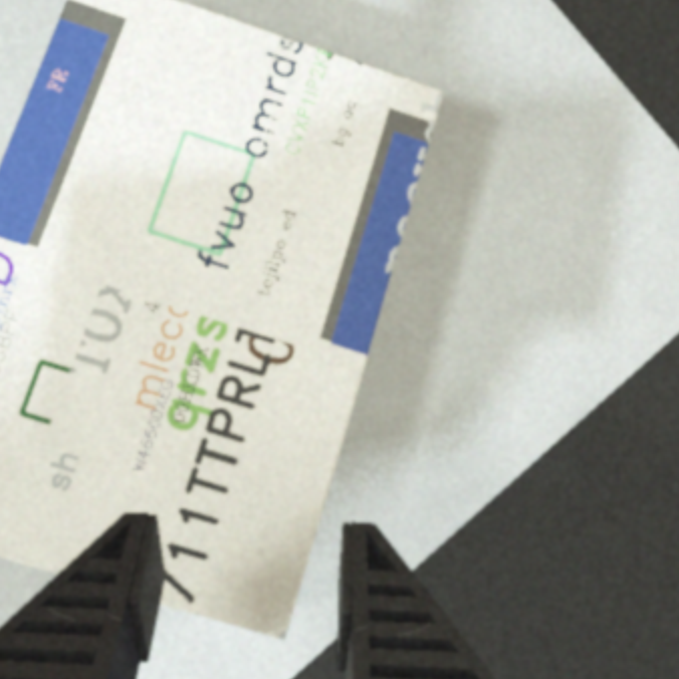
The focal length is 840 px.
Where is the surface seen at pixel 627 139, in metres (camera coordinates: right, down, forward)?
(0.097, -0.067, 0.285)

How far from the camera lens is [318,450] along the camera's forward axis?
0.211m

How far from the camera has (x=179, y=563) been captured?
20.2 centimetres

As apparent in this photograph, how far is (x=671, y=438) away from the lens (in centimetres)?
27.2

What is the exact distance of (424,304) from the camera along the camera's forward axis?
0.265 m

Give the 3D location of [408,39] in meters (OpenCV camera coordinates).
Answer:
(0.023, -0.100, 0.279)

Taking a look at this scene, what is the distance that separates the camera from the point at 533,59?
11.20 inches

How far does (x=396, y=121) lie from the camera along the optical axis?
0.751ft

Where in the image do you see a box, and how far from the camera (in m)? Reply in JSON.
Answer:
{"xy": [163, 304], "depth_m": 0.211}

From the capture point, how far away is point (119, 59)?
0.220 m

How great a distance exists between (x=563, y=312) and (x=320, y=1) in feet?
0.425

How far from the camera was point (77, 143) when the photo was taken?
0.703 feet
